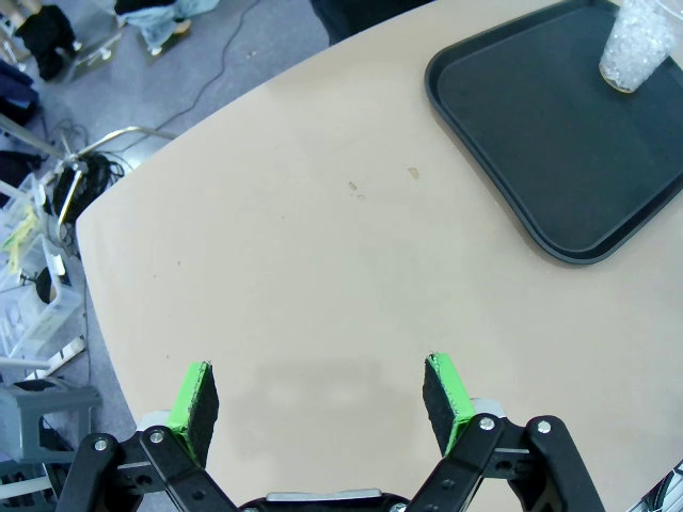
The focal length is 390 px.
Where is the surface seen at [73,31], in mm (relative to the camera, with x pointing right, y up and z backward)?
(-1695, 1453, -1704)

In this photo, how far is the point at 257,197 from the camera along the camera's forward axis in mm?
363

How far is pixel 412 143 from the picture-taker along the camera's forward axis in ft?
1.139

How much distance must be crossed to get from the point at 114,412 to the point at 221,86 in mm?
1399

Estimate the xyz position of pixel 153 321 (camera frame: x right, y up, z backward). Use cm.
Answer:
(-18.9, -6.1, -35.5)

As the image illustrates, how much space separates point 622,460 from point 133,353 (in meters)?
0.486

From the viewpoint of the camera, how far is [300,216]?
35.1 centimetres

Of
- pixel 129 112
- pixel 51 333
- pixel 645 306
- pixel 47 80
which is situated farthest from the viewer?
pixel 47 80

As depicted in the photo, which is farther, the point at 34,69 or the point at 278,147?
the point at 34,69

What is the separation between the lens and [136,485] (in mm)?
82

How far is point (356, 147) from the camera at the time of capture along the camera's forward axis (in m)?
0.356

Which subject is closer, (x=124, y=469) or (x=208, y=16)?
(x=124, y=469)

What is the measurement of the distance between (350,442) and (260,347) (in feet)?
0.372

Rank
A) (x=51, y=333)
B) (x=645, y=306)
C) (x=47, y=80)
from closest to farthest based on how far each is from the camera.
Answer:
(x=645, y=306) < (x=51, y=333) < (x=47, y=80)

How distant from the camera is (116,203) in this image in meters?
0.394

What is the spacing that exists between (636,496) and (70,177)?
199.5 cm

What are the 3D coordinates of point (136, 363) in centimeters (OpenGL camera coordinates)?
(-21.0, -10.5, -34.9)

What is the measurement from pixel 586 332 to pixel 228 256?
332 millimetres

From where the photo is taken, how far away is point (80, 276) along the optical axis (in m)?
1.388

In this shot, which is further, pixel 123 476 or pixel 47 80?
pixel 47 80

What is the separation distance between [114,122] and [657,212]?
199.7 cm

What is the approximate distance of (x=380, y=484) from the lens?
0.287 meters

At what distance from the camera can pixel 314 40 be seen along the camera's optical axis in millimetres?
1424
